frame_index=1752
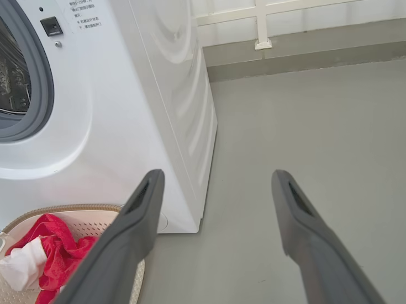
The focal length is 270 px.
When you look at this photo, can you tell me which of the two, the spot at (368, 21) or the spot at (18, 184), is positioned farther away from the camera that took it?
spot at (368, 21)
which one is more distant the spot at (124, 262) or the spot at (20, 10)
spot at (20, 10)
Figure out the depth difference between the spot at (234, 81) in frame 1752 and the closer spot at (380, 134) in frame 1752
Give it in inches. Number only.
17.3
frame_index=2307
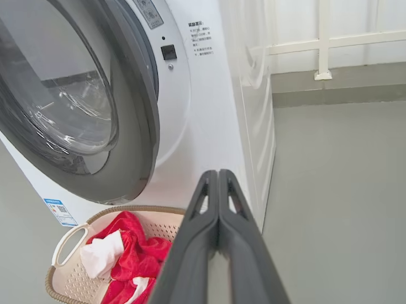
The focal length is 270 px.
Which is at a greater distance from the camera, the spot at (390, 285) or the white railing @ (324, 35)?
white railing @ (324, 35)
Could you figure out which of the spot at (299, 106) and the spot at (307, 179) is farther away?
spot at (299, 106)
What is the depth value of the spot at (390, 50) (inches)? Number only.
49.4
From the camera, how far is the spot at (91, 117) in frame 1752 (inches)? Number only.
16.9
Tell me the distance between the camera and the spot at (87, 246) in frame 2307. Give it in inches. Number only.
23.8
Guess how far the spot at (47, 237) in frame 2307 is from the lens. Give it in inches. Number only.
33.7
